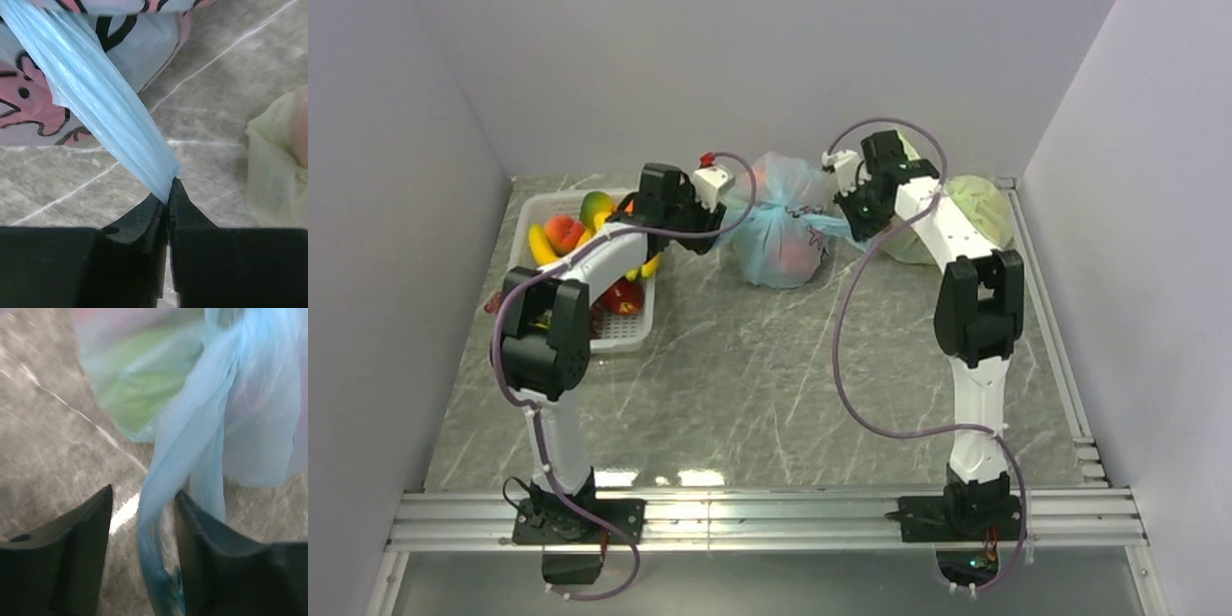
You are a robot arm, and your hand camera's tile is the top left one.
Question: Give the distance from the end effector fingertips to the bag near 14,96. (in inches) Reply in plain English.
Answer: Distance from the claw tips to the bag near 14,96 is estimated at 3.5 inches.

